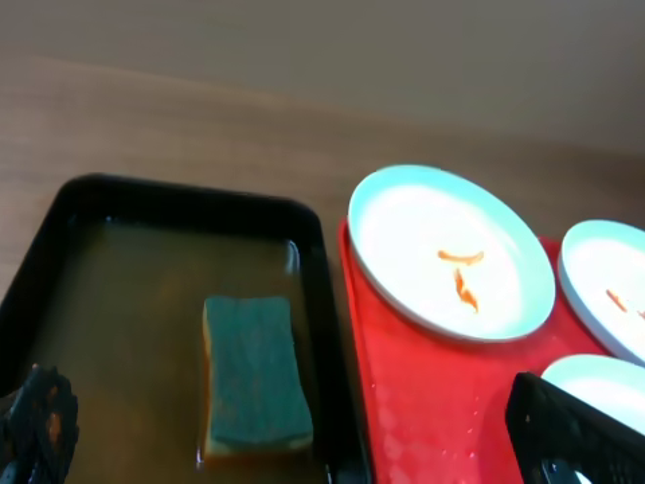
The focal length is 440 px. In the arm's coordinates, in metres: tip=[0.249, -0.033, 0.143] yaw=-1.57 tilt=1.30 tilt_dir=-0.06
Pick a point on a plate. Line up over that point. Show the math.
Plate: pixel (429, 219)
Where the gripper would land: below the image
Gap right in the image ≈ 0.160 m
Gap up in the image ≈ 0.267 m
Image right, in the arm's axes = (cos(yaw), sin(yaw)) = (cos(-1.57), sin(-1.57)) = (0.001, -1.000)
Image up, in the arm's axes = (-sin(yaw), cos(yaw)) = (1.000, 0.001)
Move = gap right × image right + gap up × image up = 0.160 × (0.001, -1.000) + 0.267 × (1.000, 0.001) = (0.267, -0.160) m
Goal = tip + move = (0.249, -0.033) + (0.267, -0.160) = (0.516, -0.193) m
Distance to move = √(0.267² + (-0.160)²) = 0.311 m
Lined up to begin with (within 0.02 m)? 0.311 ≥ 0.02, so no
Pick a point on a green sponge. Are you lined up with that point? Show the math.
Green sponge: pixel (258, 414)
Where the gripper would land: below the image
Gap right in the image ≈ 0.011 m
Gap up in the image ≈ 0.058 m
Image right, in the arm's axes = (cos(yaw), sin(yaw)) = (cos(-1.57), sin(-1.57)) = (0.001, -1.000)
Image up, in the arm's axes = (-sin(yaw), cos(yaw)) = (1.000, 0.001)
Move = gap right × image right + gap up × image up = 0.011 × (0.001, -1.000) + 0.058 × (1.000, 0.001) = (0.058, -0.011) m
Goal = tip + move = (0.249, -0.033) + (0.058, -0.011) = (0.307, -0.044) m
Distance to move = √(0.058² + (-0.011)²) = 0.059 m
Lined up (within 0.02 m)? 0.059 ≥ 0.02, so no
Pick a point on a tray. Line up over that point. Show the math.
Tray: pixel (145, 246)
Where the gripper would land: below the image
Gap right in the image ≈ -0.077 m
Gap up in the image ≈ 0.190 m
Image right, in the arm's axes = (cos(yaw), sin(yaw)) = (cos(-1.57), sin(-1.57)) = (0.001, -1.000)
Image up, in the arm's axes = (-sin(yaw), cos(yaw)) = (1.000, 0.001)
Move = gap right × image right + gap up × image up = -0.077 × (0.001, -1.000) + 0.190 × (1.000, 0.001) = (0.190, 0.077) m
Goal = tip + move = (0.249, -0.033) + (0.190, 0.077) = (0.439, 0.044) m
Distance to move = √(0.190² + 0.077²) = 0.205 m
Lined up to begin with (within 0.02 m)? 0.205 ≥ 0.02, so no
